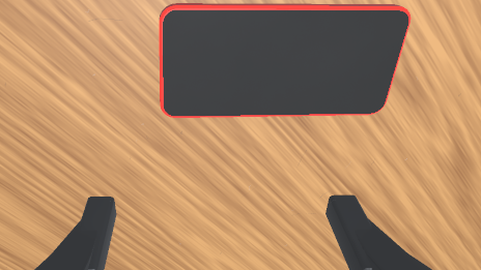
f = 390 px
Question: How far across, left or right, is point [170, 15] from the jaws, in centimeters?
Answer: left 2.1

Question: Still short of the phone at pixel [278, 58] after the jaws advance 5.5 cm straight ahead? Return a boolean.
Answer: True

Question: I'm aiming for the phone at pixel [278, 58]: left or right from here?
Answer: right

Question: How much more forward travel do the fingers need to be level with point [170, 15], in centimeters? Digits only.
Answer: 11.6

